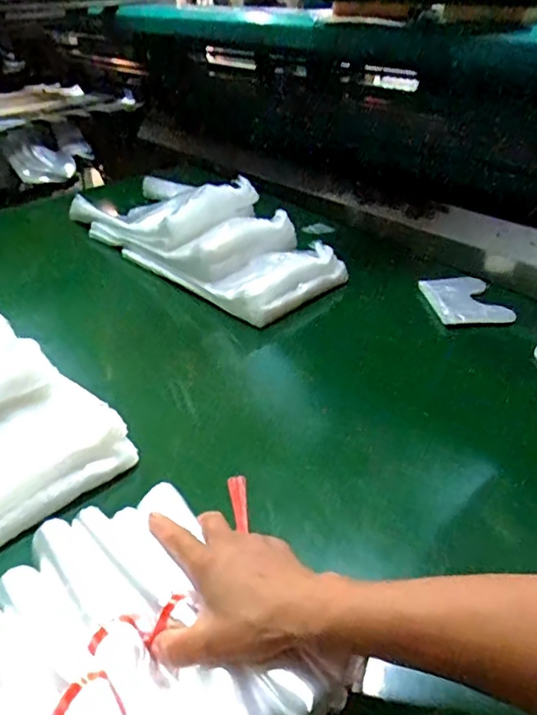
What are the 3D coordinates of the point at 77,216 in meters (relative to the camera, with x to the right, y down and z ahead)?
(-0.337, -0.249, 1.009)

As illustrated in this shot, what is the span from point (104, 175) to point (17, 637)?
3.828 ft

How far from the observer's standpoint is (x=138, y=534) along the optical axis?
43.4 centimetres

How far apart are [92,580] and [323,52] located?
35.17 inches

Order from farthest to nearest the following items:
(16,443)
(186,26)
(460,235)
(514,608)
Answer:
(186,26) → (460,235) → (16,443) → (514,608)

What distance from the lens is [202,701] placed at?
0.348 meters

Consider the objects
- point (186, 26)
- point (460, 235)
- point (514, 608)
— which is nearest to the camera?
point (514, 608)

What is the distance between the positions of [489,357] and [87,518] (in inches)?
20.83

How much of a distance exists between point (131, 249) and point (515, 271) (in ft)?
1.887

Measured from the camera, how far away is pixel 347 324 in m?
0.818

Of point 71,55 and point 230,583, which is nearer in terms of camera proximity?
point 230,583

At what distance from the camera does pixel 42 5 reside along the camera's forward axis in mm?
1295

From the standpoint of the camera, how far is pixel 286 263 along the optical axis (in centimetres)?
79.6

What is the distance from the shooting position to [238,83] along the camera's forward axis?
49.00 inches

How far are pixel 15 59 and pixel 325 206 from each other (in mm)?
1189

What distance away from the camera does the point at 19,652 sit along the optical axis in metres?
0.363

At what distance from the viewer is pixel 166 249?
2.742ft

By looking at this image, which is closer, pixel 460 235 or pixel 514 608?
pixel 514 608

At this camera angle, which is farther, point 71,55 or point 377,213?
point 71,55

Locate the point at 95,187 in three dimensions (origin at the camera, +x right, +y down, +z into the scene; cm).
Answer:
(-40.9, -40.4, 135.8)

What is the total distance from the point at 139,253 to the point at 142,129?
833 mm

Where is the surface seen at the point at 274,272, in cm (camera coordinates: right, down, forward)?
(0.9, -11.6, 78.1)

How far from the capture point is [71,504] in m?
0.539
